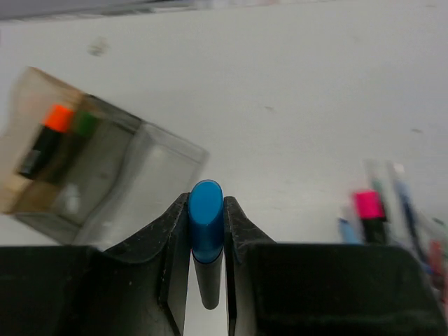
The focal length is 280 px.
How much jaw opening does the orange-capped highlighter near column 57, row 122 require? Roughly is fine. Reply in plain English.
The width of the orange-capped highlighter near column 57, row 122 is 3 centimetres.
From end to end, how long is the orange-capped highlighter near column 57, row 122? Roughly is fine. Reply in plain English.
The real-world length of the orange-capped highlighter near column 57, row 122 comes to approximately 10 centimetres.
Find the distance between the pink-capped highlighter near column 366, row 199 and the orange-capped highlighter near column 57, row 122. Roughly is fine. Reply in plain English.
A straight line from the pink-capped highlighter near column 366, row 199 to the orange-capped highlighter near column 57, row 122 would be 41 centimetres long.
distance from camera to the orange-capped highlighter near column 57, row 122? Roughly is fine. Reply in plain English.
The depth of the orange-capped highlighter near column 57, row 122 is 35 centimetres.
